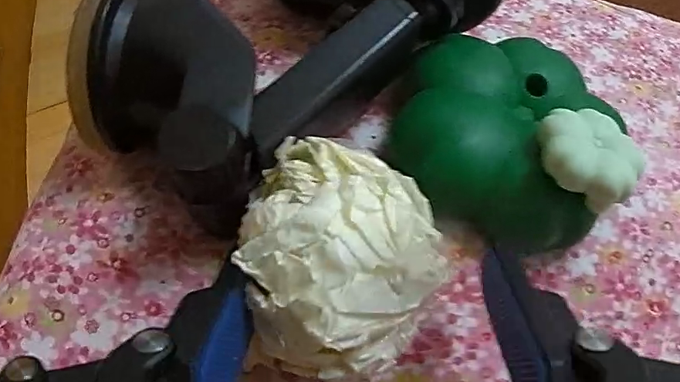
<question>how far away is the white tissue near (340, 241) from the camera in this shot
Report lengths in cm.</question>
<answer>10.3</answer>
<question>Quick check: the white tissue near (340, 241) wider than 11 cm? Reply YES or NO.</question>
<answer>NO</answer>
